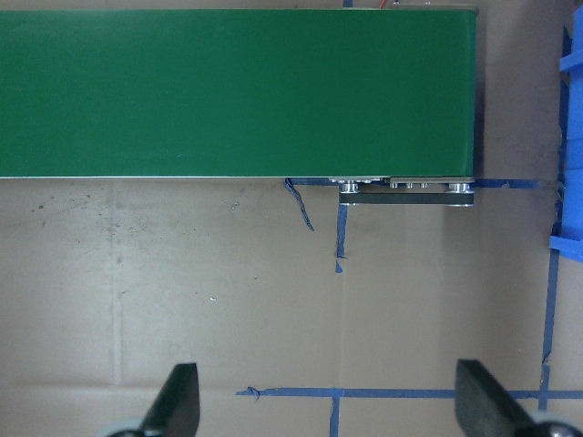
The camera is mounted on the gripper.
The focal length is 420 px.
I need to know: is pixel <412, 249> nearer the camera than pixel <53, 166> is? Answer yes or no.
Answer: No
So how far away from us is pixel <73, 48> in this picture (inches)?
Answer: 15.1 inches
In this picture, how far from the camera is pixel <240, 380> (inches)?
Answer: 18.9 inches
Pixel <155, 194>: how much farther than pixel <465, 404> (inches)?
Answer: 12.8 inches
the camera and pixel <490, 389> less than 7 inches apart? Answer yes or no.
Answer: Yes
Kindly provide the distance between pixel <412, 249> and pixel <490, 389>. Answer in inches.
Answer: 14.0 inches
